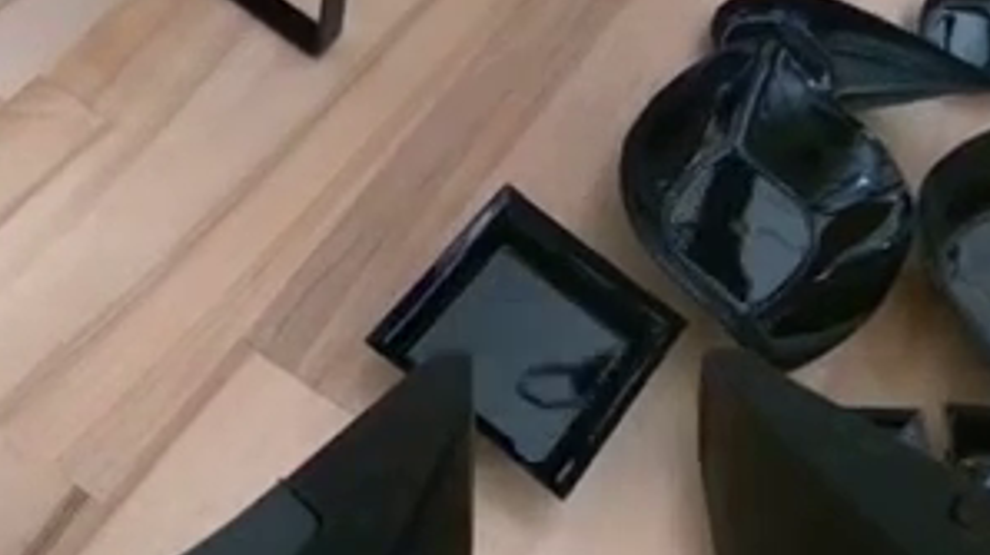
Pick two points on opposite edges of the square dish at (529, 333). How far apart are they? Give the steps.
True size ≈ 6.2 cm
Edges: (438, 261), (624, 411)
Size in pixels = √((624 - 438)² + (411 - 261)²) = 239 px
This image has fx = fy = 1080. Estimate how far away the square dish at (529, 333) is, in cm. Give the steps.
Depth = focal length · true size / size in pixels = 1080 · 6.2 / 239 = 28.0 cm
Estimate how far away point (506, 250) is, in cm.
29.4
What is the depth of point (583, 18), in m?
0.352
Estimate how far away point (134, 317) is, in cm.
27.0
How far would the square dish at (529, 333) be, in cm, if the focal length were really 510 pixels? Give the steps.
Depth = focal length · true size / size in pixels = 510 · 6.2 / 239 = 13.2 cm
